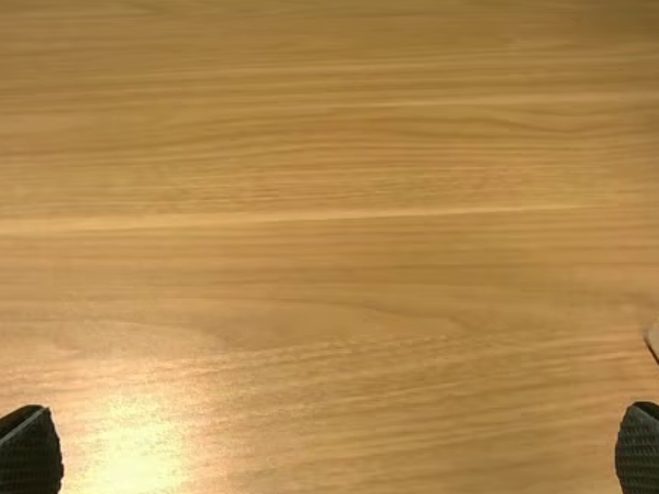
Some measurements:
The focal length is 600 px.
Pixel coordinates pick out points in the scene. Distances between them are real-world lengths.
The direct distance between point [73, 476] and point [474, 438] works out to 14.7 cm.
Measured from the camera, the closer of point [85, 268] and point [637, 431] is point [637, 431].
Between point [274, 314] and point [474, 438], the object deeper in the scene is point [274, 314].
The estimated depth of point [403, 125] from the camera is 37.7 cm.
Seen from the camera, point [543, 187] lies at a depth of 33.7 cm.
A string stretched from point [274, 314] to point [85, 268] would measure 9.4 cm.
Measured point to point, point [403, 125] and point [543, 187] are 9.5 cm apart.
